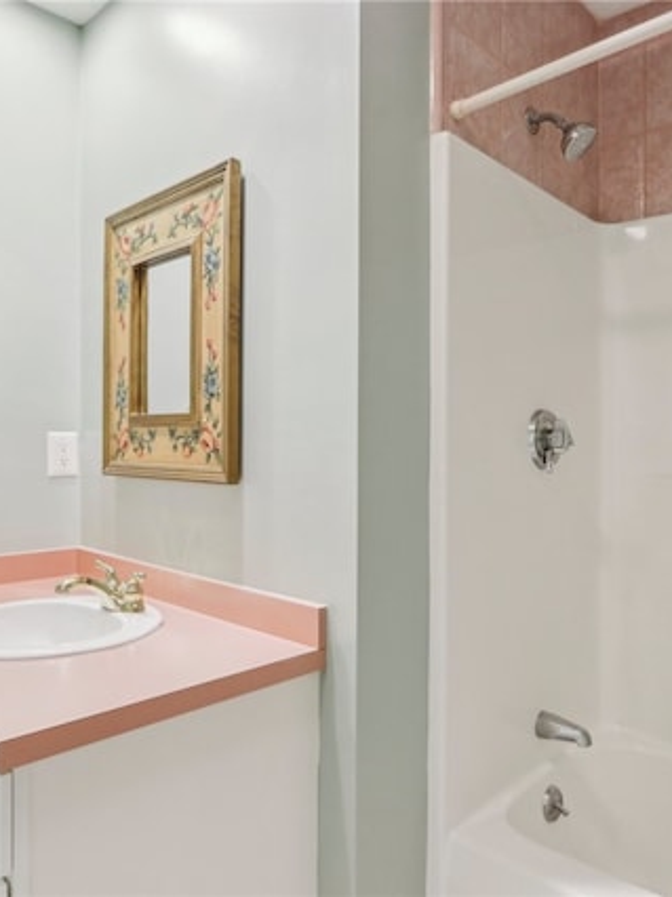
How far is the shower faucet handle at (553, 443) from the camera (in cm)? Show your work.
Opposite edges: (549, 409), (549, 471)
Actual size ~ 14.5 cm
Size in the image = 471 - 409 = 62 px
Focal length ~ 700 px
Distance = focal length * actual size / size in the image = 700 * 14.5 / 62 = 163.7 cm
